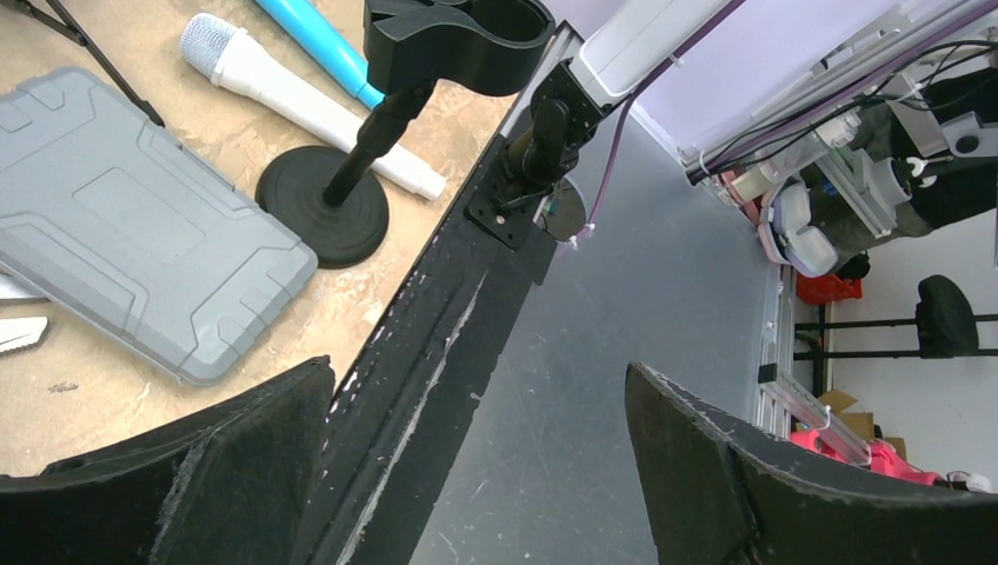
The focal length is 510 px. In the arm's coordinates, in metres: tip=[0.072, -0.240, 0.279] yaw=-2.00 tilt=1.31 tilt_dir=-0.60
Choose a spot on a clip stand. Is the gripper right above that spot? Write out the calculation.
Clip stand: at (334, 211)
Going straight down, the gripper lands at: (284, 451)
Gap right in the picture ≈ 0.005 m
Gap up in the picture ≈ 0.189 m
Picture right, in the arm's axes = (cos(yaw), sin(yaw)) = (cos(-2.00), sin(-2.00)) = (-0.416, -0.909)
Picture up, in the arm's axes = (-sin(yaw), cos(yaw)) = (0.909, -0.416)
Move = gap right * picture right + gap up * picture up = 0.005 * (-0.416, -0.909) + 0.189 * (0.909, -0.416) = (0.170, -0.083) m
Target = tip + move = (0.072, -0.240) + (0.170, -0.083) = (0.242, -0.323) m
Length of the move = sqrt(0.170^2 + (-0.083)^2) = 0.189 m
Lined up (within 0.02 m)? 0.189 >= 0.02, so no
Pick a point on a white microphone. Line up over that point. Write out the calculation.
White microphone: at (219, 50)
Going straight down, the gripper lands at: (284, 451)
Gap right in the picture ≈ -0.104 m
Gap up in the picture ≈ 0.278 m
Picture right, in the arm's axes = (cos(yaw), sin(yaw)) = (cos(-2.00), sin(-2.00)) = (-0.416, -0.909)
Picture up, in the arm's axes = (-sin(yaw), cos(yaw)) = (0.909, -0.416)
Move = gap right * picture right + gap up * picture up = -0.104 * (-0.416, -0.909) + 0.278 * (0.909, -0.416) = (0.296, -0.021) m
Target = tip + move = (0.072, -0.240) + (0.296, -0.021) = (0.368, -0.261) m
Length of the move = sqrt(0.296^2 + (-0.021)^2) = 0.297 m
Lined up before the move (within 0.02 m)? 0.297 >= 0.02, so no
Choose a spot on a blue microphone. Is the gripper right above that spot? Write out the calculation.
Blue microphone: at (347, 77)
Going straight down, the gripper lands at: (284, 451)
Gap right in the picture ≈ -0.005 m (measured parallel to the ground, though from here the point appears right of the landing spot)
Gap up in the picture ≈ 0.325 m
Picture right, in the arm's axes = (cos(yaw), sin(yaw)) = (cos(-2.00), sin(-2.00)) = (-0.416, -0.909)
Picture up, in the arm's axes = (-sin(yaw), cos(yaw)) = (0.909, -0.416)
Move = gap right * picture right + gap up * picture up = -0.005 * (-0.416, -0.909) + 0.325 * (0.909, -0.416) = (0.298, -0.131) m
Target = tip + move = (0.072, -0.240) + (0.298, -0.131) = (0.370, -0.371) m
Length of the move = sqrt(0.298^2 + (-0.131)^2) = 0.326 m
Lined up (within 0.02 m)? 0.326 >= 0.02, so no
